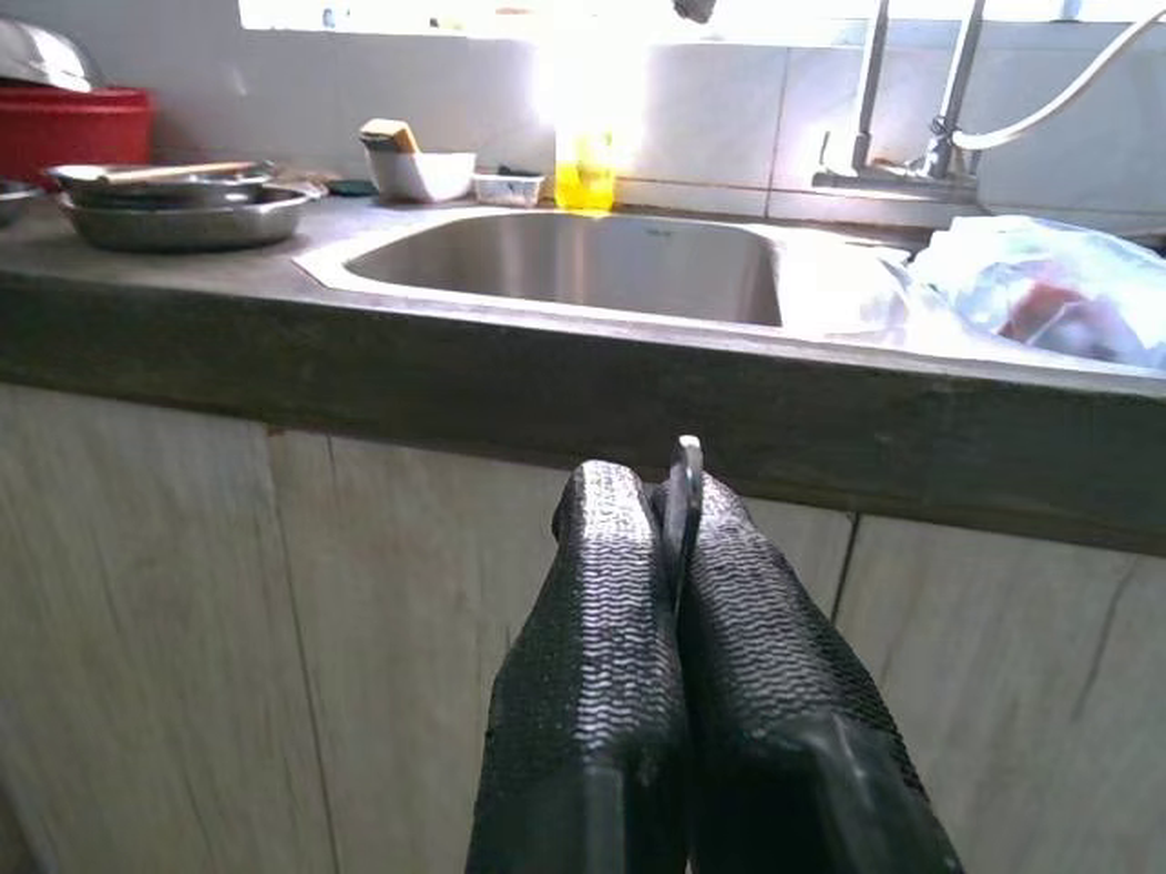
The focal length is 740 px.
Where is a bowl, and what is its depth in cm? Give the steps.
Position in the image: (427, 177)
Edges: (373, 173), (471, 178)
Size in the image = √((471 − 373)² + (178 − 173)²) = 98 px
Real size ≈ 11.3 cm
Distance = focal length × real size / size in the image = 740 × 11.3 / 98 = 85.3 cm
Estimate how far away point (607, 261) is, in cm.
88.1
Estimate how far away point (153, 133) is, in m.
1.013
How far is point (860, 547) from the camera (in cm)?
42.8
